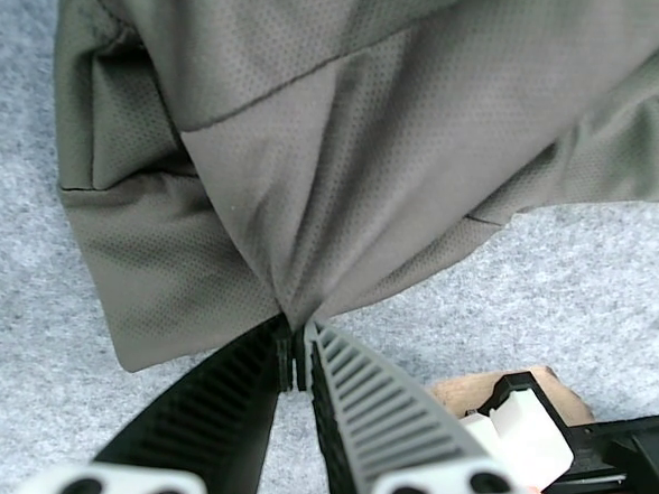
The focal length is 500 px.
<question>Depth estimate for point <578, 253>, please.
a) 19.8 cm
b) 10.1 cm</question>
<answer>a</answer>
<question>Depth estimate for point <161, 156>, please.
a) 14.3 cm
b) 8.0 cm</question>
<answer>a</answer>
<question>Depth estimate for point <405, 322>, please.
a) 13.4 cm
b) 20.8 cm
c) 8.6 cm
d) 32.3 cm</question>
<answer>b</answer>
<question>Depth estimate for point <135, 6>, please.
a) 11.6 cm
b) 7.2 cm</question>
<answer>a</answer>
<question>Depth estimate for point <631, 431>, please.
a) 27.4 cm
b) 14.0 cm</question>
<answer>a</answer>
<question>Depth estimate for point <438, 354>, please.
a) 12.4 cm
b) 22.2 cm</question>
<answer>b</answer>
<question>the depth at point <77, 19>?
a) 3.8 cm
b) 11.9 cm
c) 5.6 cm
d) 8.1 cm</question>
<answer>b</answer>
